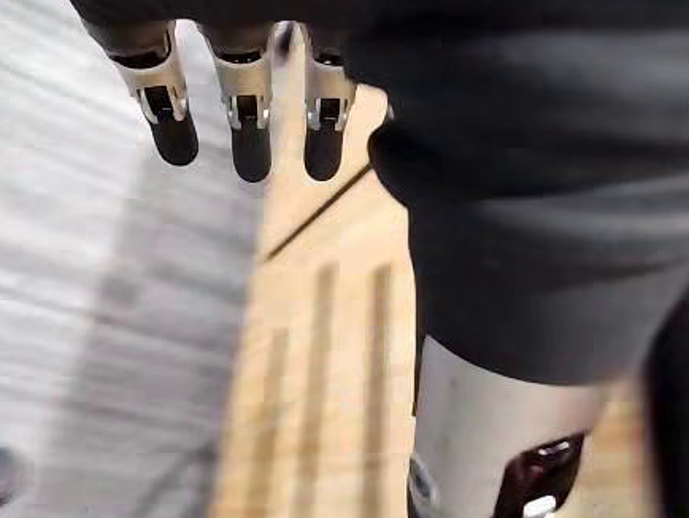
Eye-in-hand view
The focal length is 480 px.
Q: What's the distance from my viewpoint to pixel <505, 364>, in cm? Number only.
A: 7.2
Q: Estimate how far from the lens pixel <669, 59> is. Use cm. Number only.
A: 5.0
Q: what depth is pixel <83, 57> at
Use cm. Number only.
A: 77.8
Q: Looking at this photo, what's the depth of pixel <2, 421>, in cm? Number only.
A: 50.0
